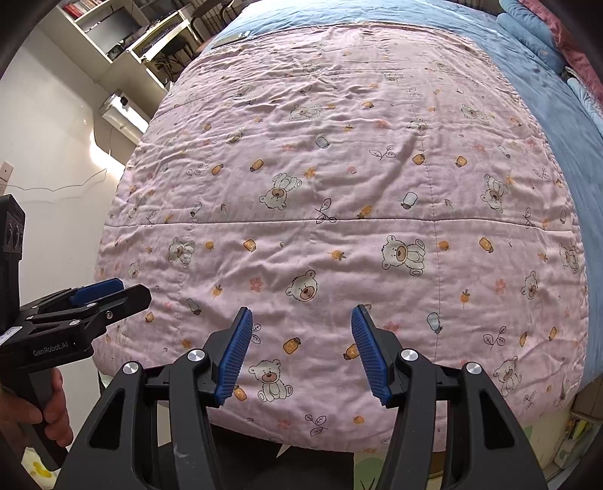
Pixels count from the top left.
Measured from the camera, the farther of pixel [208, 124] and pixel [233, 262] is pixel [208, 124].
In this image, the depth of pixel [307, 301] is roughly 0.270 m.
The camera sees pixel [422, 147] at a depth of 0.283 m.
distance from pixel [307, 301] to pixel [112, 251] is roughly 0.415 m
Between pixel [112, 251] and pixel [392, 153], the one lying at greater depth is pixel [112, 251].
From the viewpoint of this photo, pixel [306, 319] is 0.265 m away.
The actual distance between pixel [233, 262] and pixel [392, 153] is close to 0.272 m.
